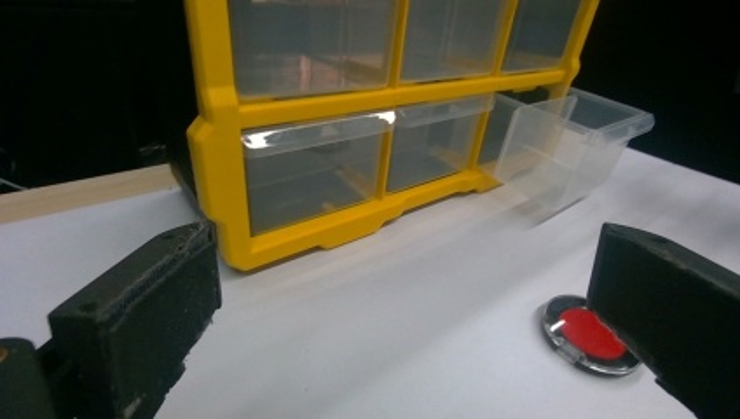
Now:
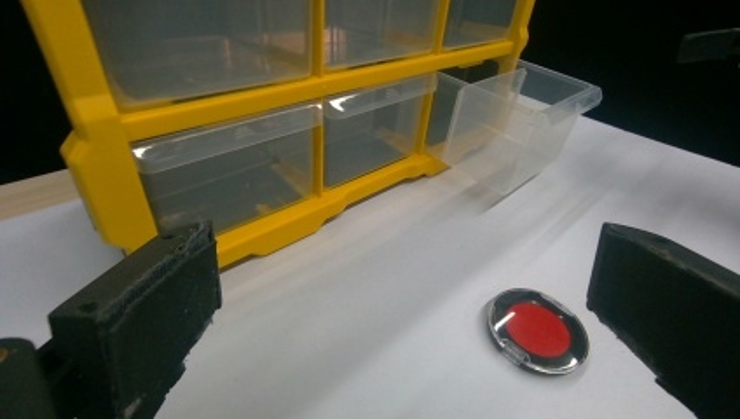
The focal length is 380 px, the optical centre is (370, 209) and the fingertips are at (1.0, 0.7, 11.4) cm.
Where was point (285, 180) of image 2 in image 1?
[349, 184]
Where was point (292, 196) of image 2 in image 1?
[355, 197]
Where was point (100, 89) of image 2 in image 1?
[228, 82]
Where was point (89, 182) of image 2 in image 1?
[207, 158]
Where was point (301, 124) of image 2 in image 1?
[374, 129]
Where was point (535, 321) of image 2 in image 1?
[590, 325]
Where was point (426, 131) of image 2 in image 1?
[479, 150]
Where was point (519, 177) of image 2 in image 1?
[568, 197]
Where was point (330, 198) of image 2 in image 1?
[390, 202]
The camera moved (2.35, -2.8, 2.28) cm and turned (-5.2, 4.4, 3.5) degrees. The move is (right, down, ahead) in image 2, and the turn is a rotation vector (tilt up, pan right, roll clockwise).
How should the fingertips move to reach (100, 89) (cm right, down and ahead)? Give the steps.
In image 1: (228, 82)
Lens distortion: small
Corrected for the turn = (228, 82) rotated by (5.2, -4.4, -3.5) degrees = (179, 48)
Parallax in x = 179 − 100 = 79 px
Pixels from centre = 179 − 370 = -191 px
Depth = (focal length × move right − pixels from centre × move ahead) / parallax = (380 × 2.35 − (-191) × 2.28) / 79 = (893 − (-435.48)) / 79 = 1328.48 / 79 = 16.8 cm
Right of the camera ≈ -12.1 cm
Down from the camera ≈ -5.4 cm
From the fingertips = (right, down, depth) − fingertips = (-12.1, -5.4, 16.8) − (1.0, 0.7, 11.4) = (-13.1, -6.1, 5.4) cm
Between the fingers? no
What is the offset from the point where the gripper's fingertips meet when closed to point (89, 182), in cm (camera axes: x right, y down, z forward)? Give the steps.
In image 1: (207, 158)
Lens distortion: small
Corrected for the turn = (207, 158) rotated by (5.2, -4.4, -3.5) degrees = (164, 131)
Parallax in x = 164 − 89 = 75 px
Pixels from centre = 164 − 370 = -206 px
Depth = (focal length × move right − pixels from centre × move ahead) / parallax = (380 × 2.35 − (-206) × 2.28) / 75 = (893 − (-469.68)) / 75 = 1362.68 / 75 = 18.2 cm
Right of the camera = (x − centre x) × depth / focal length = (89 − 370) × 18.2 / 380 = -13.5 cm
Down from the camera = (y − centre y) × depth / focal length = (182 − 209) × 18.2 / 380 = -1.3 cm
From the fingertips = (right, down, depth) − fingertips = (-13.5, -1.3, 18.2) − (1.0, 0.7, 11.4) = (-14.5, -2.0, 6.8) cm
Between the fingers? no
